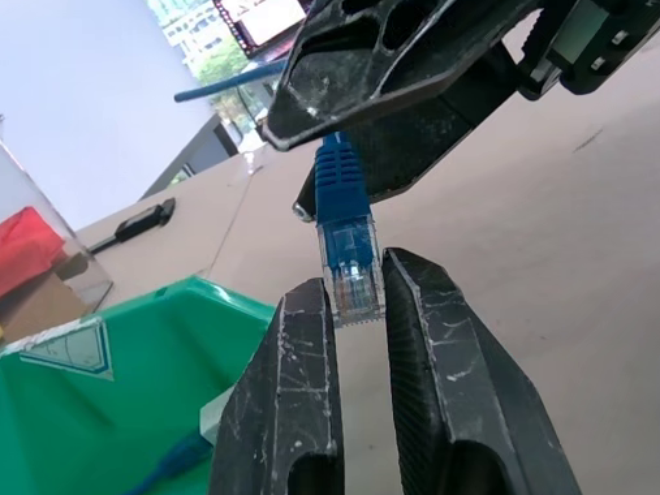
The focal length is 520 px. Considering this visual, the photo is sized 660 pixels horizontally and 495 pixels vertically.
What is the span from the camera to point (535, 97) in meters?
0.12

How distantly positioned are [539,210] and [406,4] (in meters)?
0.21

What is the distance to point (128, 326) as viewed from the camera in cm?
23.4

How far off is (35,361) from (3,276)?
0.19 m

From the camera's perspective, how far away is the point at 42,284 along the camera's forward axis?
439 millimetres

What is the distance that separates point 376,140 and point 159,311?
14.0cm

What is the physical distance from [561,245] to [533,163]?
8.3cm

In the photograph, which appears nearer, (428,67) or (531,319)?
(428,67)

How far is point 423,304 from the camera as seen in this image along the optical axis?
0.247 ft

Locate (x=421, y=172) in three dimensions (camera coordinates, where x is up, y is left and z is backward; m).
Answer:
(0.020, -0.024, -0.139)

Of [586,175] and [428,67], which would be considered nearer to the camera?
[428,67]

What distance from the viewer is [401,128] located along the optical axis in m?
0.13

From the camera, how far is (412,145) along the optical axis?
136mm

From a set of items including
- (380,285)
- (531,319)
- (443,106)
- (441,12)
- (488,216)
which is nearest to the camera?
(441,12)

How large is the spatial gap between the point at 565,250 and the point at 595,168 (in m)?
0.07

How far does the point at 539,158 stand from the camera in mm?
303

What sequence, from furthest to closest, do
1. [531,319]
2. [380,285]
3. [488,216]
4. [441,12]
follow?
[488,216] → [531,319] → [380,285] → [441,12]

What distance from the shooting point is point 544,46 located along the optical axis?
98mm

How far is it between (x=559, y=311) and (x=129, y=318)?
0.606ft

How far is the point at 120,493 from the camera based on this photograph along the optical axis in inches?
9.39

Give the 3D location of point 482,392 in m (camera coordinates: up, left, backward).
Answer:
(-0.017, -0.018, -0.062)

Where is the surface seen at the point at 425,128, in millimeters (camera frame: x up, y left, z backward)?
(31, -25, -135)

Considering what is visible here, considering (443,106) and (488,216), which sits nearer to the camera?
(443,106)
